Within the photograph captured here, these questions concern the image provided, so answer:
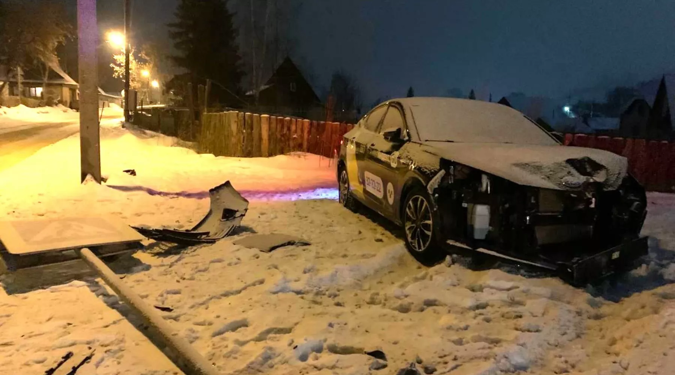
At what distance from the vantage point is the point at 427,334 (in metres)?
3.67

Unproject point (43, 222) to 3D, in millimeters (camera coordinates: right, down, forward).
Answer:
(-3093, 369, 5406)

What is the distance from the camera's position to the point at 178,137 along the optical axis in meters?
23.1

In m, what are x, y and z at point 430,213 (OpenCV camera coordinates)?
(0.89, 0.25, 4.89)

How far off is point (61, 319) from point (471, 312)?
10.2 ft

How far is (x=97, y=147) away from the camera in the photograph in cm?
867

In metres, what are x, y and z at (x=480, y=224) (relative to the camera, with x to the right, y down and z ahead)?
(1.25, 0.32, 4.52)

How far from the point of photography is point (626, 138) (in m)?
9.55

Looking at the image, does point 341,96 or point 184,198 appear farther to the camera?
point 341,96

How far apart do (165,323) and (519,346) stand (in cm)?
238

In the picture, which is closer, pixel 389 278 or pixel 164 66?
pixel 389 278

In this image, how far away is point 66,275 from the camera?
4719mm

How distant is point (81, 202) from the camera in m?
7.55

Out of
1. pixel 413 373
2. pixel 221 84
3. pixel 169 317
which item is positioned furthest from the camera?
pixel 221 84

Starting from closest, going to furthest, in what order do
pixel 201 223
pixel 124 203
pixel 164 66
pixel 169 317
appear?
pixel 169 317 → pixel 201 223 → pixel 124 203 → pixel 164 66

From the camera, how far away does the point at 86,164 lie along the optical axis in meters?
8.59

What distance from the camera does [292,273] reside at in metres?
4.80

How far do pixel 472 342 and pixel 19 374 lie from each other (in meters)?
2.88

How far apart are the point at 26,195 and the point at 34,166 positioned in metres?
3.45

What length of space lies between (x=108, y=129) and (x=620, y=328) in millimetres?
20487

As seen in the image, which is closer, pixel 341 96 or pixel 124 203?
pixel 124 203

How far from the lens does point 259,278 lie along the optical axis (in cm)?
470

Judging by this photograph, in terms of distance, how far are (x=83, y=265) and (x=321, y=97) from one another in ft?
146
